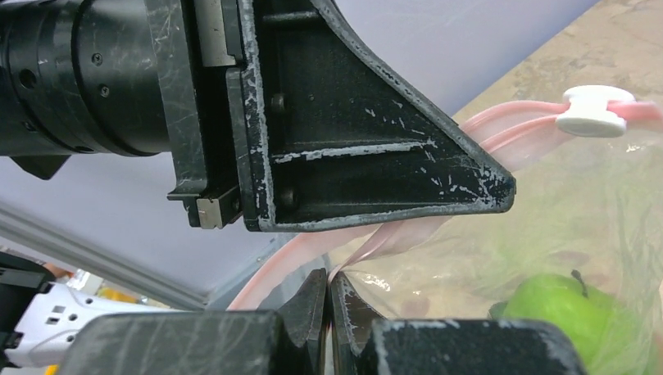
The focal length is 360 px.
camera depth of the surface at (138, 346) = 32mm
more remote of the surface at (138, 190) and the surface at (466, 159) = The surface at (138, 190)
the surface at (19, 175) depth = 514mm
